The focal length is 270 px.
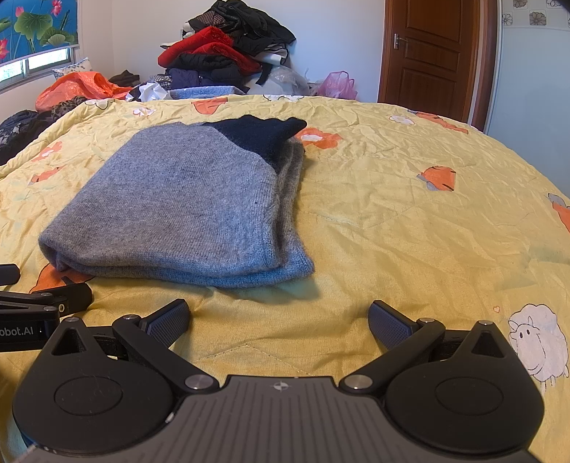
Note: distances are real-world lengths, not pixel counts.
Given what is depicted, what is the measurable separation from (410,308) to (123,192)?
0.745 ft

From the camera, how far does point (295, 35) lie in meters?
1.796

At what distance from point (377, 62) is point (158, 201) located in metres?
2.309

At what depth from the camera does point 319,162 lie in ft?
1.018

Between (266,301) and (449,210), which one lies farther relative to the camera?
(449,210)

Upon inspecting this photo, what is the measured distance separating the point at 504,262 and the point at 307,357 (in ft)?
0.582

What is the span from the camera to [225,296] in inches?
5.67

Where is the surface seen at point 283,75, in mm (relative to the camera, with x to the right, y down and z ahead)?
(-5, -1053, 1608)

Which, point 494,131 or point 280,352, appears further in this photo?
point 494,131

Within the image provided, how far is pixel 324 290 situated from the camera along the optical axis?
15.2cm

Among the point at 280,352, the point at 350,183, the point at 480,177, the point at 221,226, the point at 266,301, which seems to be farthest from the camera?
the point at 480,177

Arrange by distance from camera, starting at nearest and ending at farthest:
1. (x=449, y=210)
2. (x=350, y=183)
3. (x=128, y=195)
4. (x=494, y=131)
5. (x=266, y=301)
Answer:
(x=266, y=301)
(x=128, y=195)
(x=449, y=210)
(x=350, y=183)
(x=494, y=131)

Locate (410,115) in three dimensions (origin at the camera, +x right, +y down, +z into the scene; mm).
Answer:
(313, -290, 579)

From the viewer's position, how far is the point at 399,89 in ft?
6.235

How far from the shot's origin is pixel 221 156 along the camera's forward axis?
227 millimetres

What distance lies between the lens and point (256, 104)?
1.770ft

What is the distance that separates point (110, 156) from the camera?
13.54 inches

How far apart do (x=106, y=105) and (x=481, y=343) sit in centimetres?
88.7

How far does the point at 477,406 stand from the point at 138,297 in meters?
0.166

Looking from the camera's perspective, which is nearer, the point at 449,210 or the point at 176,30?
the point at 449,210

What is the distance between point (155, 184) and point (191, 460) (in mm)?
209

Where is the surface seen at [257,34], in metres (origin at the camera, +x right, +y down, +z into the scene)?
(-0.186, -1.412, 1.560)

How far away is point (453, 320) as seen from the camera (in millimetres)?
132
